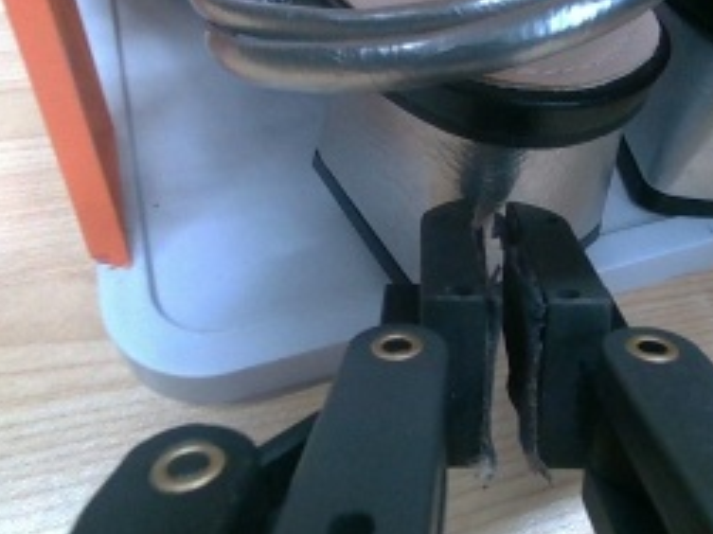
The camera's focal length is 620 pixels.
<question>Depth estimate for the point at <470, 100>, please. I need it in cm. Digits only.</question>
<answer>8.0</answer>
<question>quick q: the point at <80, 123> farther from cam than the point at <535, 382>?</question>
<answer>yes</answer>
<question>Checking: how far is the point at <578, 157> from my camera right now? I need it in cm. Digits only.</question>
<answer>9.2</answer>
